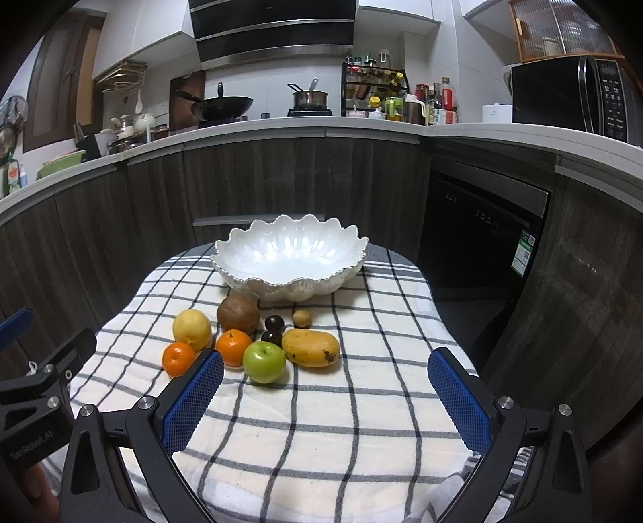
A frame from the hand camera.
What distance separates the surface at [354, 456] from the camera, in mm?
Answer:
around 186 mm
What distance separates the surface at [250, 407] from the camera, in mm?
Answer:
around 230 mm
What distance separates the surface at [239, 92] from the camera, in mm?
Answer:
around 1121 mm
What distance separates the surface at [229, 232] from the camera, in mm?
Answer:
around 1004 mm
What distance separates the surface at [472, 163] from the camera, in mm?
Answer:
around 531 mm
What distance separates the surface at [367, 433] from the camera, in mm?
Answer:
around 208 mm
